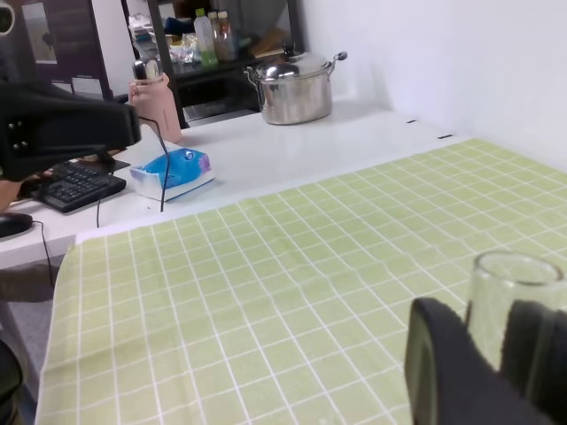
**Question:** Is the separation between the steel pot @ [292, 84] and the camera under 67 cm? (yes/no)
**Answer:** No.

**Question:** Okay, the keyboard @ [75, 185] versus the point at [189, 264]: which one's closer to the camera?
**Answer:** Closer: the point at [189, 264]

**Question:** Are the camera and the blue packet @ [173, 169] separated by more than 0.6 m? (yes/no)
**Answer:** Yes.

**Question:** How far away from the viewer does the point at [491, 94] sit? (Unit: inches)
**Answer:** The depth is 41.0 in.

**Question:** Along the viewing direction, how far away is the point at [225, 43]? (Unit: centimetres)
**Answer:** Depth: 201.8 cm.

